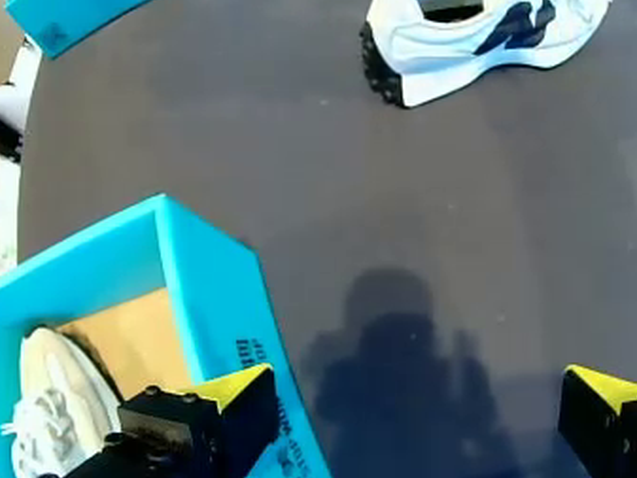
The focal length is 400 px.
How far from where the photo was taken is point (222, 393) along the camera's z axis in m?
0.09

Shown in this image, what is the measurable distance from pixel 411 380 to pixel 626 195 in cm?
26.0

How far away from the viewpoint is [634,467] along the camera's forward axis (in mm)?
52

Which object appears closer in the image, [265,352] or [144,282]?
[265,352]

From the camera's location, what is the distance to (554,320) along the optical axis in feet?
0.91

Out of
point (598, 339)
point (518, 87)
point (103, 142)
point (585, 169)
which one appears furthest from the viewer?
point (103, 142)

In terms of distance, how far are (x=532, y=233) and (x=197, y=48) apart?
41.1 cm

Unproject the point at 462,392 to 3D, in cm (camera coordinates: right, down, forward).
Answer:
(10.7, 12.2, 28.3)

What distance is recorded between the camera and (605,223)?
0.937 ft

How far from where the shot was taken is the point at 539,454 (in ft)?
0.84

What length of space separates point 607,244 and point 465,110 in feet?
0.59

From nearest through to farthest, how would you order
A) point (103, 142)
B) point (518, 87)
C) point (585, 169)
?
1. point (585, 169)
2. point (518, 87)
3. point (103, 142)

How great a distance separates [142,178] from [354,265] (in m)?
0.24

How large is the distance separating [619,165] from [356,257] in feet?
0.87

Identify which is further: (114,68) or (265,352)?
(114,68)

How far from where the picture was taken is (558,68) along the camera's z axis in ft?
1.08

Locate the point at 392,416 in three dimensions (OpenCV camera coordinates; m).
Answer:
(0.052, 0.140, 0.290)

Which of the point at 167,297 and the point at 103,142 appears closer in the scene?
the point at 167,297

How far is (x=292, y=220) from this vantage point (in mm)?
343

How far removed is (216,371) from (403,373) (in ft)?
0.52

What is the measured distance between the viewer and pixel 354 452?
289 millimetres

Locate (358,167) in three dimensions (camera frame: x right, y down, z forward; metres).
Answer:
(0.034, -0.062, 0.343)

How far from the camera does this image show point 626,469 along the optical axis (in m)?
0.05
